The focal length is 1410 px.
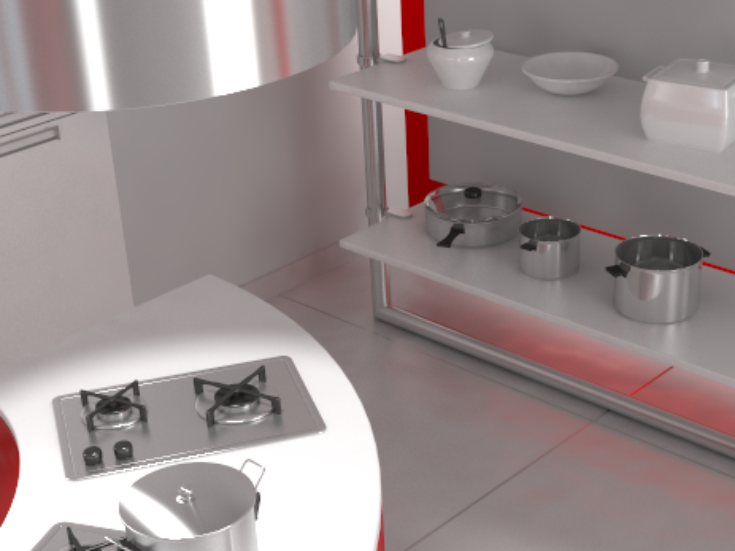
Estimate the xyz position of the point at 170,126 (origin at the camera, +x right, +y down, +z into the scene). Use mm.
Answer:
(-616, -466, 4477)

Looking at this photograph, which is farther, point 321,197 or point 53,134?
point 321,197

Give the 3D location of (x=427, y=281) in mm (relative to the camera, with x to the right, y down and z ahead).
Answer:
(217, 24, 5046)

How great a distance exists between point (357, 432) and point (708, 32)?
1.95 meters

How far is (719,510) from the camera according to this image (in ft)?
12.1

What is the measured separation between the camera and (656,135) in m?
3.58

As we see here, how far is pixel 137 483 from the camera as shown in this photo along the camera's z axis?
2.00 m

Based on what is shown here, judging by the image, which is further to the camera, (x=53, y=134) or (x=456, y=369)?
(x=456, y=369)

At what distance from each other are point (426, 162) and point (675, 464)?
1.79 metres

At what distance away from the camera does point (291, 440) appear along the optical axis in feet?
8.08

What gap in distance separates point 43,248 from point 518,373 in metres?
1.49

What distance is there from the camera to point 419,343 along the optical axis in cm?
462

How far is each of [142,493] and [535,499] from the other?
1.99m

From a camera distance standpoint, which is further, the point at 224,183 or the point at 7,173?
the point at 224,183

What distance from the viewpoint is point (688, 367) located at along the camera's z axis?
358 cm

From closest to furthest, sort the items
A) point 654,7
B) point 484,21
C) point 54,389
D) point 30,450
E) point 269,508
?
point 269,508 → point 30,450 → point 54,389 → point 654,7 → point 484,21

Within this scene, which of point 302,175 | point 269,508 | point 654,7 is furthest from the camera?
point 302,175

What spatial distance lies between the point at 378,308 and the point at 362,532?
8.40 ft

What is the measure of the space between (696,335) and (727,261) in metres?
0.47

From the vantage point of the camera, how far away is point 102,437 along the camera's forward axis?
8.19 ft

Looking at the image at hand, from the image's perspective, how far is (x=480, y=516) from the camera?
372 centimetres

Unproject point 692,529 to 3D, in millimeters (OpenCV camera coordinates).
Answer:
(850, 663, 3620)

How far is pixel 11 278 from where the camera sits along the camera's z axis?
420 cm
